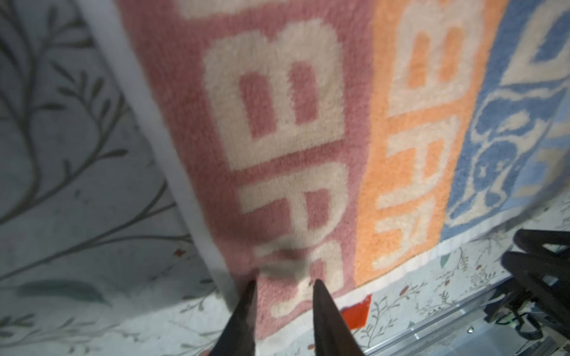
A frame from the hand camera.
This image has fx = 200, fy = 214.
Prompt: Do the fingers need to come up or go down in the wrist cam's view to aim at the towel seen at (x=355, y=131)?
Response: up

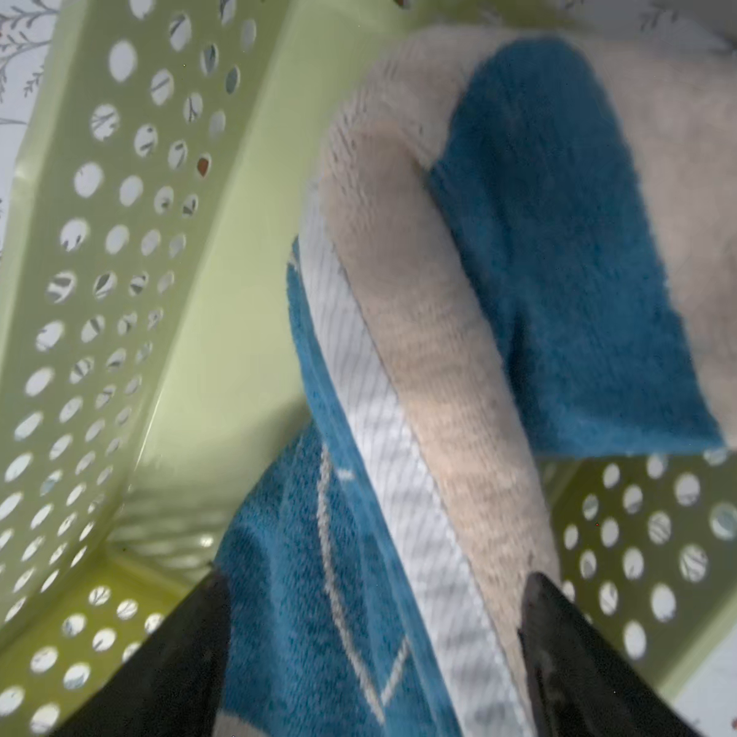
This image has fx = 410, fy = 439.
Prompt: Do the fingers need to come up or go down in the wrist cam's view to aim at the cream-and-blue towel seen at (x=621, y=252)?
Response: up

